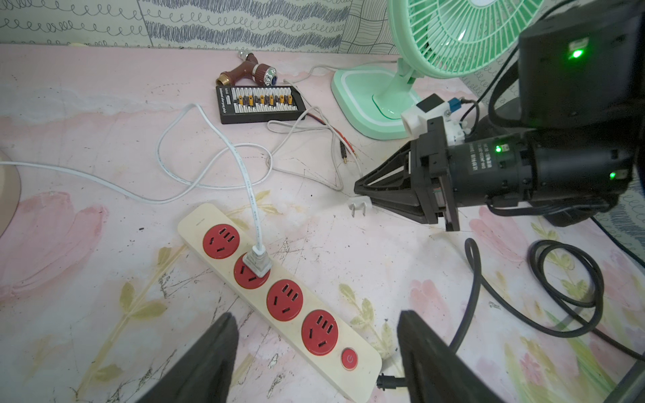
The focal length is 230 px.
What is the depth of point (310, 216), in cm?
31.9
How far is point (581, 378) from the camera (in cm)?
28.9
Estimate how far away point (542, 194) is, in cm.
17.9
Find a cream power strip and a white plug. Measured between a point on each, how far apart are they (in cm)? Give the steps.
Cream power strip: pixel (352, 375), depth ≈ 21.2 cm
White plug: pixel (257, 262), depth ≈ 21.8 cm
Gap across the image ≈ 13.3 cm
Depth gap = 21.8 − 21.2 = 0.6 cm
Distance = √(gap across the image² + depth gap²) = √(13.3² + 0.6²) = 13.3 cm
